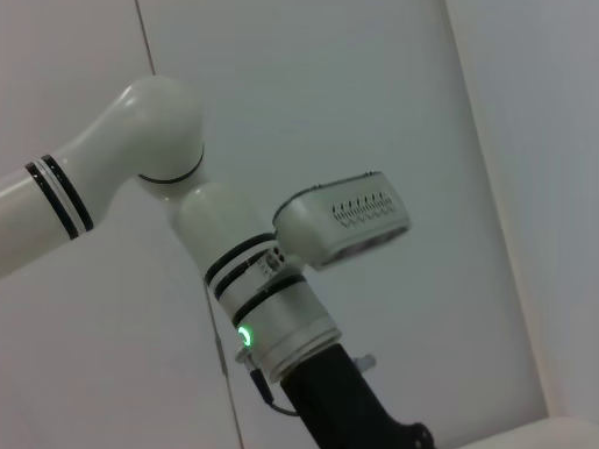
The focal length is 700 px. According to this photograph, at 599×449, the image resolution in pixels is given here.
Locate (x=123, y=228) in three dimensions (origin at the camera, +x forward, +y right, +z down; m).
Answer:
(0.809, -0.200, 0.005)

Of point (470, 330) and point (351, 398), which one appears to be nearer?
point (351, 398)

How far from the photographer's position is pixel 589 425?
2.621ft

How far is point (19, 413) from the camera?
77.4cm

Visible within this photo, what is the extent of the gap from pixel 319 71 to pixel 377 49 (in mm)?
83

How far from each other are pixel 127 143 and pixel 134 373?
0.411m

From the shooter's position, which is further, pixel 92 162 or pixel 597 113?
pixel 597 113

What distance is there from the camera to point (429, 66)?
0.904 metres

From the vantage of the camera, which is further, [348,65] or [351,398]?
[348,65]

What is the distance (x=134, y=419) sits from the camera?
797 millimetres

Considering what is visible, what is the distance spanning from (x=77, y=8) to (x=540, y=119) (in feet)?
1.782

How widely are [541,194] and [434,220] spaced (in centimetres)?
13.4

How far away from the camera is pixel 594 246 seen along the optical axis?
2.490ft

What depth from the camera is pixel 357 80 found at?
88.1cm

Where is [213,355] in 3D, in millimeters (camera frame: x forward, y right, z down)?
(821, -99, 151)

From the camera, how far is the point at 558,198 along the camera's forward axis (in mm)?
798

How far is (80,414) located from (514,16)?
0.665 metres

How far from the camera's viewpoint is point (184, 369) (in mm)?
813

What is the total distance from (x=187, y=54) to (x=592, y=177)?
47.7cm

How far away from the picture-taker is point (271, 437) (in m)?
0.825

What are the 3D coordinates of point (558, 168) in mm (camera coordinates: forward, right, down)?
(790, 292, -64)
